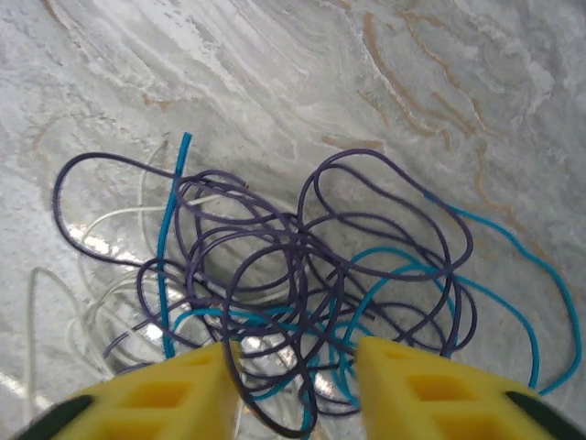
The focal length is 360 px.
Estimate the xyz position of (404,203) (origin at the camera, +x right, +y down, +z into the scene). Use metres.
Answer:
(0.043, -0.006, 0.140)

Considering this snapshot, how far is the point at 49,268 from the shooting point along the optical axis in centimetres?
15.1

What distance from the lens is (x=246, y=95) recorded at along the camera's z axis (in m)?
0.141

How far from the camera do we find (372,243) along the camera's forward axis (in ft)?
0.463

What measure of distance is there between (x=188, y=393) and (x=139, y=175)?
0.104m

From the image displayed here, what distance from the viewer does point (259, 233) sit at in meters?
0.139

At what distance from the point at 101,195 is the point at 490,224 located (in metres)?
0.157

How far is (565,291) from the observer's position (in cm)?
13.8

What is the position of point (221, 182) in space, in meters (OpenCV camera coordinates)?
(-0.029, -0.015, 0.141)

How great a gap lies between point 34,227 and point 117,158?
0.156ft

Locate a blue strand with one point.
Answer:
(162,246)

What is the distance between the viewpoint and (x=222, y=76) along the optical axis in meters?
0.141

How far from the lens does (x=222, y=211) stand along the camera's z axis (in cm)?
14.4

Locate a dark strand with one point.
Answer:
(394, 165)

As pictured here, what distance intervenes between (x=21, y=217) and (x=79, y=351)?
0.203 ft

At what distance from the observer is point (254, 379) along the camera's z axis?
5.77 inches
